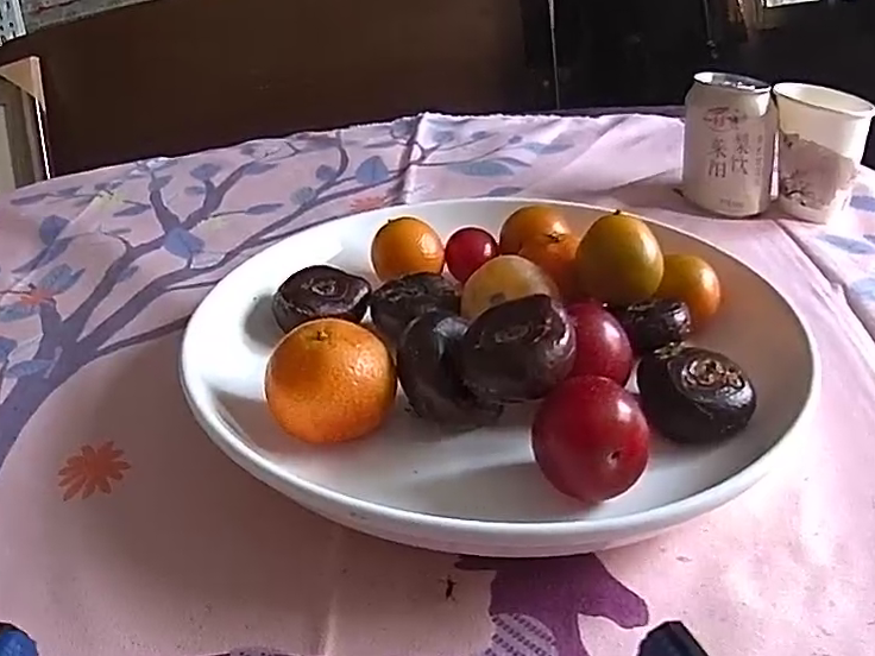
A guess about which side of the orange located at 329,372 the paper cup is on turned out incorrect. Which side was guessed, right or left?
left
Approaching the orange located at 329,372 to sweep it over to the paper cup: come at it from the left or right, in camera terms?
left
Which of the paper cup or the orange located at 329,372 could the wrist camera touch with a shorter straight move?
the orange
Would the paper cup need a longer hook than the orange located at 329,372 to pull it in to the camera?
yes
